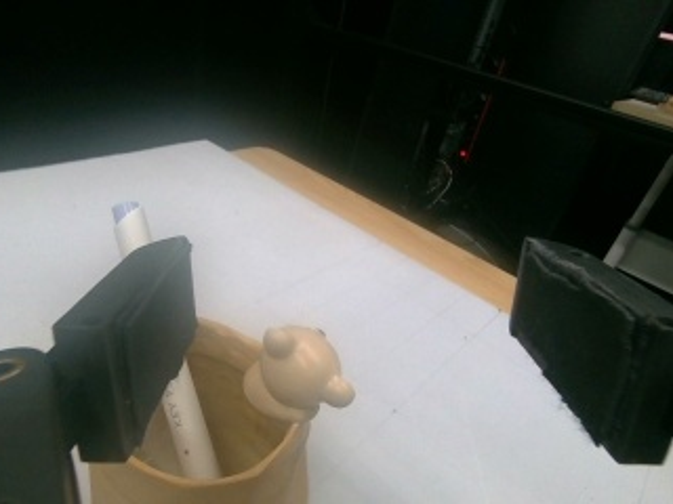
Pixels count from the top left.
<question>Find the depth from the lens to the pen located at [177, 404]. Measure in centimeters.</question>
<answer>Approximately 16.1 centimeters.</answer>
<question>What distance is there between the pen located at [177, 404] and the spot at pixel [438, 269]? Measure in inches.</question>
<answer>12.3 inches</answer>
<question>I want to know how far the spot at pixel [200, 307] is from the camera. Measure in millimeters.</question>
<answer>Maybe 302 millimeters.</answer>
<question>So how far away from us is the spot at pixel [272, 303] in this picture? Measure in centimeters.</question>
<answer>The spot at pixel [272, 303] sits about 32.1 centimeters away.</answer>
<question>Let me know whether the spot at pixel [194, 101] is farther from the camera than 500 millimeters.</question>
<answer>Yes.</answer>
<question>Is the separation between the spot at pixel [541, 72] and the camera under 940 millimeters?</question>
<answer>No.</answer>
